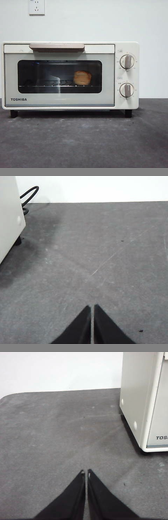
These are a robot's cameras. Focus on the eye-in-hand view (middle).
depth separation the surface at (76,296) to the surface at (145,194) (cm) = 37
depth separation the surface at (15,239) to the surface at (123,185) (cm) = 27
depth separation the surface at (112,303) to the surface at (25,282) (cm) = 5
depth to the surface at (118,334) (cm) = 8
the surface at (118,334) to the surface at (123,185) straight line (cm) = 64
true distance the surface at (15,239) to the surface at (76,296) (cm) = 17
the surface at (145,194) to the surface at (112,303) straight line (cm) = 50
